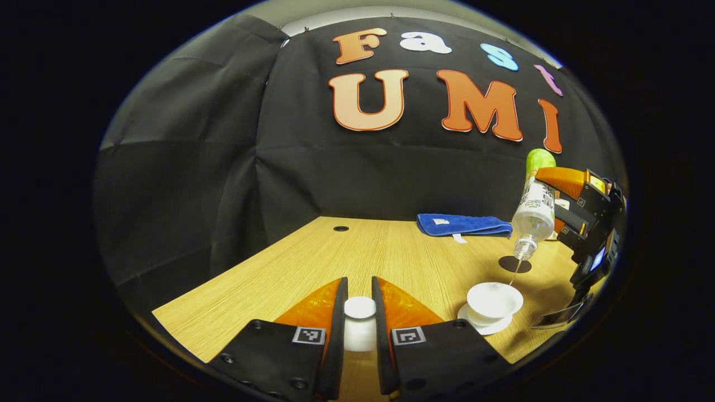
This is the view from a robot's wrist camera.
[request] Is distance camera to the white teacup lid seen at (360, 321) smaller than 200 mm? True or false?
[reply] true
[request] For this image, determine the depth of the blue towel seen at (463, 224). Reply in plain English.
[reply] Close to 555 mm.
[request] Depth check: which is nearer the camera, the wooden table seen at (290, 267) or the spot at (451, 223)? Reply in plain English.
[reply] The nearer one is the wooden table seen at (290, 267).
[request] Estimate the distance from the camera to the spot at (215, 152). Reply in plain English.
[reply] Roughly 408 mm from the viewpoint.
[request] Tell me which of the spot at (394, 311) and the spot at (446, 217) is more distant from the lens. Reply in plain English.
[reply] The spot at (446, 217) is the more distant one.
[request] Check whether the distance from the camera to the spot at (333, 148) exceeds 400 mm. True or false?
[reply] true
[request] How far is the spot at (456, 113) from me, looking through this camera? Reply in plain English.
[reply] Close to 506 mm.
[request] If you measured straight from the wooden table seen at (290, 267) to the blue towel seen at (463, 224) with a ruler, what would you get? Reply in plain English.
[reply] About 565 mm apart.
